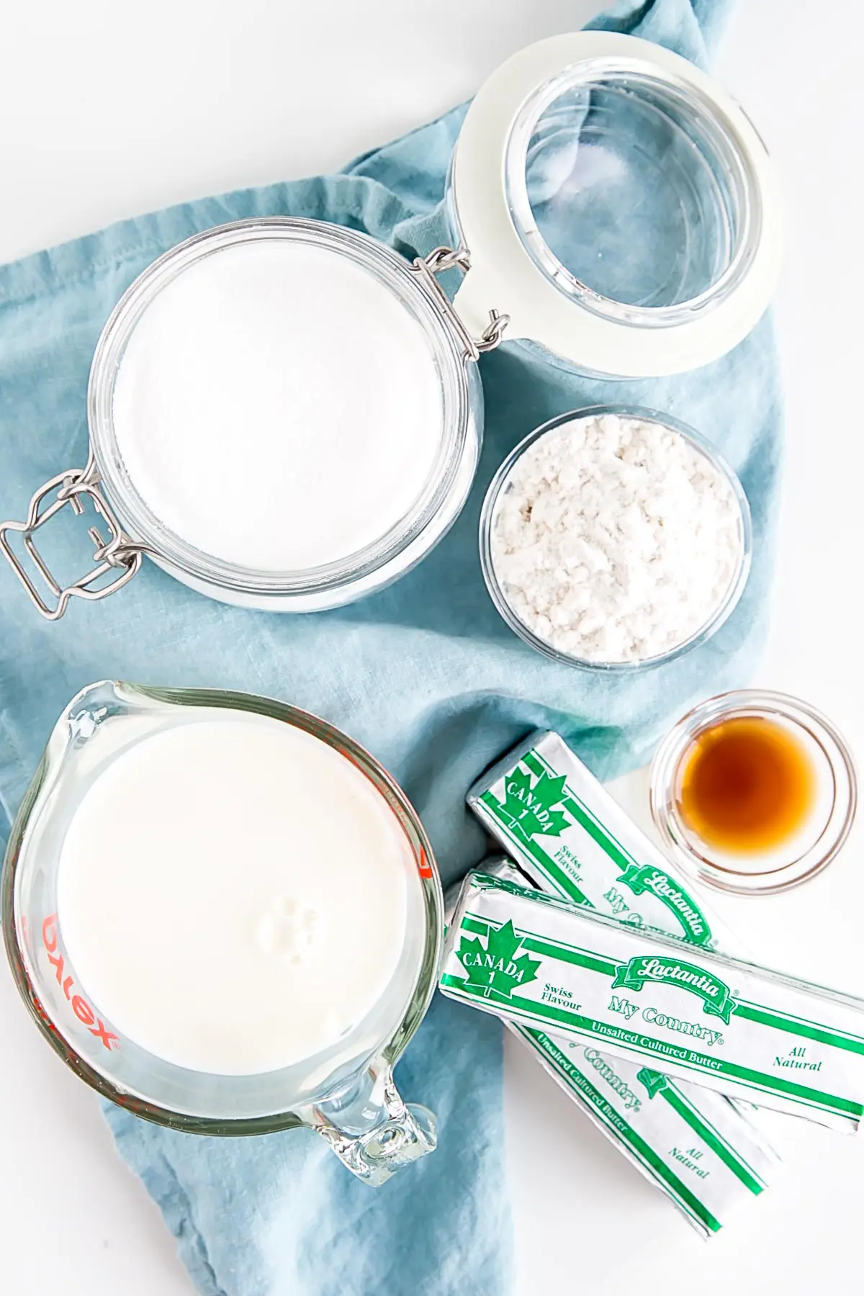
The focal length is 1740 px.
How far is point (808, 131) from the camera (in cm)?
50.3
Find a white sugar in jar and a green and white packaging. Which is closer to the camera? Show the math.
White sugar in jar: pixel (284, 414), depth ≈ 43.0 cm
Green and white packaging: pixel (657, 1119), depth ≈ 48.2 cm
Comparison: 43.0 < 48.2
Answer: white sugar in jar
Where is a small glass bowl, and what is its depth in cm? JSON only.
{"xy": [703, 628], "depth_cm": 47.4}
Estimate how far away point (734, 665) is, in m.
0.497
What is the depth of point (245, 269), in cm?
43.6
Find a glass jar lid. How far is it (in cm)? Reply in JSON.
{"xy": [615, 207], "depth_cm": 45.0}
